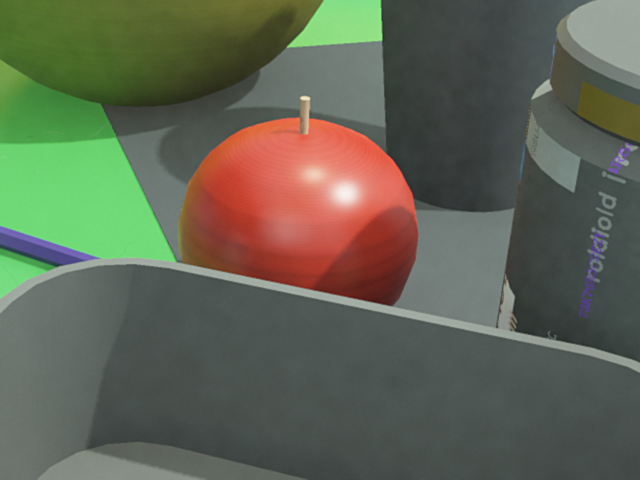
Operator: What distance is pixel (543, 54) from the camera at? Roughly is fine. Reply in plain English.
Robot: Pixel (543, 54) has a depth from the camera of 38 centimetres.
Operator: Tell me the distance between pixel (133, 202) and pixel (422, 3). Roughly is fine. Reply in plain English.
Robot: Straight-line distance, pixel (133, 202) to pixel (422, 3): 12 centimetres.
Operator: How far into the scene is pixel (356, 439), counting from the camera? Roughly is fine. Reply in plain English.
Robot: The estimated depth of pixel (356, 439) from the camera is 27 centimetres.
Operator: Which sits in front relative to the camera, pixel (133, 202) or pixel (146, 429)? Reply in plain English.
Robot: Between pixel (133, 202) and pixel (146, 429), the one more in the foreground is pixel (146, 429).
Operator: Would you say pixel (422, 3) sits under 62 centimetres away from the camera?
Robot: yes
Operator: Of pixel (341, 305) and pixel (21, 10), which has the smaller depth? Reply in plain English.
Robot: Of pixel (341, 305) and pixel (21, 10), the camera is closer to pixel (341, 305).
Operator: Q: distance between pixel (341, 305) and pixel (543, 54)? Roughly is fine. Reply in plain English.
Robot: The distance separating pixel (341, 305) and pixel (543, 54) is roughly 16 centimetres.
